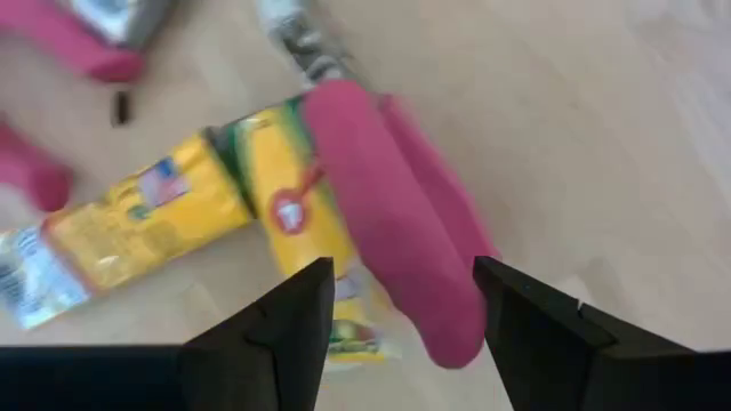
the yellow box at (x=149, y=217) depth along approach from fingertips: 2.0 centimeters.
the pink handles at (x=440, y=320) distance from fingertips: 2.2 centimeters.
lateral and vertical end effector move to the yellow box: 8.5 centimeters to the left, 0.8 centimeters up.
